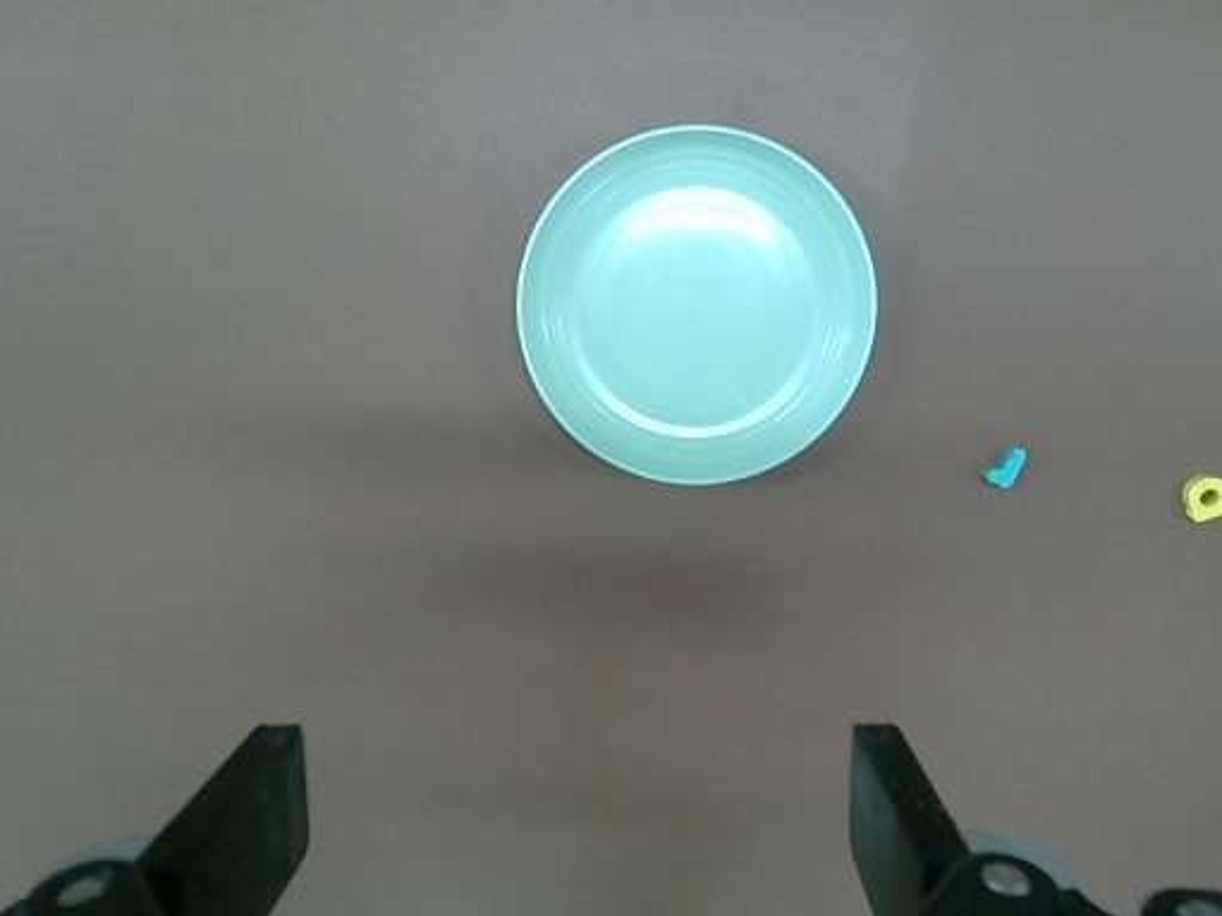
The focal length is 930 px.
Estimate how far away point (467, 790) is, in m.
0.575
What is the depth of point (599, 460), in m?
0.545
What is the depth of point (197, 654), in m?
0.563
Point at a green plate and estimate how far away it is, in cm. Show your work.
Pixel: (697, 307)
Endpoints: (517, 304), (878, 304)
Apparent size = 878 - 517 = 361 px
True size ~ 19.9 cm
Depth = focal length * true size / apparent size = 930 * 19.9 / 361 = 51.3 cm
